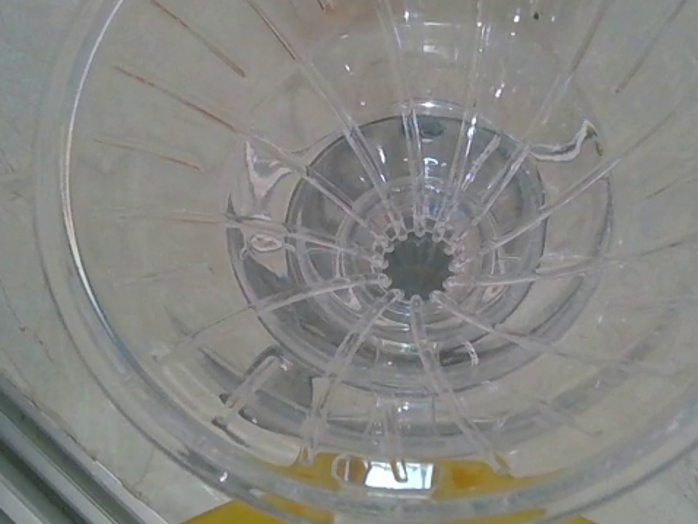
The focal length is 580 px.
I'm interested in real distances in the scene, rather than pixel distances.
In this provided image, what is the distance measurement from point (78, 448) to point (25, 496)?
3.2cm

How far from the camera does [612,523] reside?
0.213 meters

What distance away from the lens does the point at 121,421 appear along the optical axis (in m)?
0.255

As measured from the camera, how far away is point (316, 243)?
0.145 meters

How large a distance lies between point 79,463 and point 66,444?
1.1 cm

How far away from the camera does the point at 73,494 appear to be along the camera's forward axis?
0.825 ft

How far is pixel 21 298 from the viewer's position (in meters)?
0.276

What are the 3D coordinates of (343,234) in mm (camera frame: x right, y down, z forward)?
(-1, -7, 146)

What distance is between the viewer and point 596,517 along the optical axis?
21.5 cm

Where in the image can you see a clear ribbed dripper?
(416,209)

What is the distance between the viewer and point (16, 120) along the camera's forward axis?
0.297 m

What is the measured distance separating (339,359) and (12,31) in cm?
28.5

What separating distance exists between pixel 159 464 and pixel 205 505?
2.7cm

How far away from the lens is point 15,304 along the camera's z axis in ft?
0.903

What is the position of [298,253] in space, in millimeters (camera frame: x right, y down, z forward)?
(-12, -2, 145)
